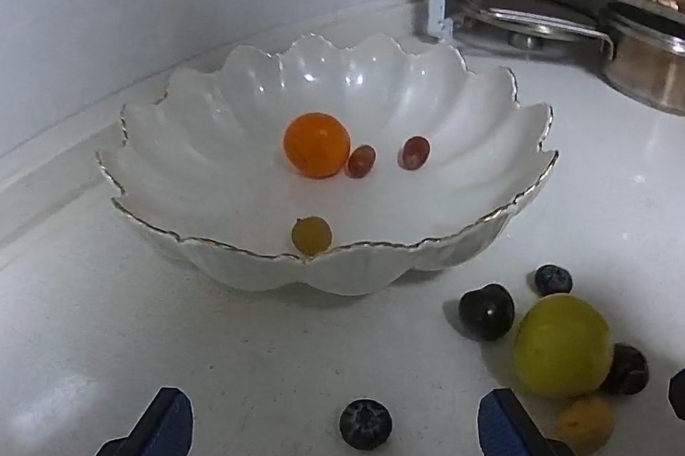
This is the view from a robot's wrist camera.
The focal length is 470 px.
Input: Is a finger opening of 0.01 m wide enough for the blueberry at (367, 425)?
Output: No.
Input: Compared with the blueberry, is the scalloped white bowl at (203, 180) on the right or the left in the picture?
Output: Left.
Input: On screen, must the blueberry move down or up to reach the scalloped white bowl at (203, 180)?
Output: Up.
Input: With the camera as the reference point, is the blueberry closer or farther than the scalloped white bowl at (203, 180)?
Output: Closer.
